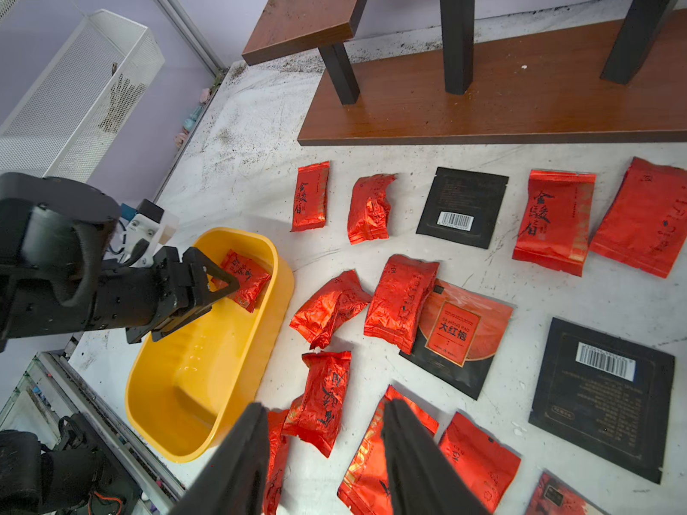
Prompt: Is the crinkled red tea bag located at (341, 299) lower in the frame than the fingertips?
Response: no

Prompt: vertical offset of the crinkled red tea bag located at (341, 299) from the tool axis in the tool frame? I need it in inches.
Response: 3.9 inches down

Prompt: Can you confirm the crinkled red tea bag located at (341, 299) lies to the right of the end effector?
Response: yes

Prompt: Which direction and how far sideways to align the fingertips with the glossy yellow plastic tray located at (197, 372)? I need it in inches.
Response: 7.0 inches to the left

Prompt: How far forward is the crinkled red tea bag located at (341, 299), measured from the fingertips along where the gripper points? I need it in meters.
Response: 0.203 meters

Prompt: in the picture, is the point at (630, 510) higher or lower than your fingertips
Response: lower

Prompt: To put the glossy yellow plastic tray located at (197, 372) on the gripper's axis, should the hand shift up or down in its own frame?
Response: down

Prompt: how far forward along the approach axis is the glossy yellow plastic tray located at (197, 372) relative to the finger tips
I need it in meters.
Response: 0.228 meters

